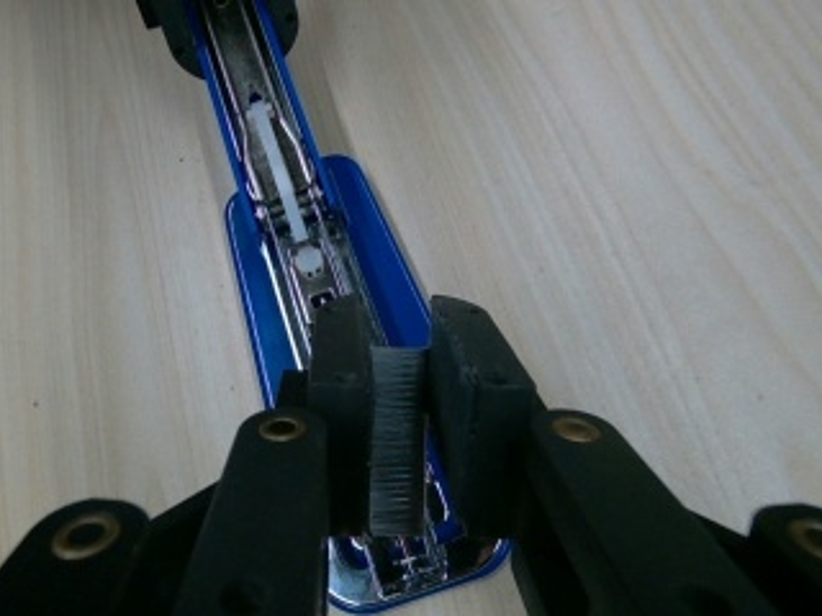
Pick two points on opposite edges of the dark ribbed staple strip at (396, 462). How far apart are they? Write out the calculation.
Real size ≈ 3.2 cm
Opposite edges: (396, 347), (396, 535)
Size in pixels = 535 − 347 = 188 px
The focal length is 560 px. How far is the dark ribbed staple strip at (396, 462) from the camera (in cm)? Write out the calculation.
Distance = focal length × real size / size in pixels = 560 × 3.2 / 188 = 9.5 cm
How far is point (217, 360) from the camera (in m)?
0.182
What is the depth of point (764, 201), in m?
0.168
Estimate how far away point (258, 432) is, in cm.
7.0
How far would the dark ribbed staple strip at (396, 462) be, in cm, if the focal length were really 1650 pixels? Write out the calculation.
Distance = focal length × real size / size in pixels = 1650 × 3.2 / 188 = 28.1 cm
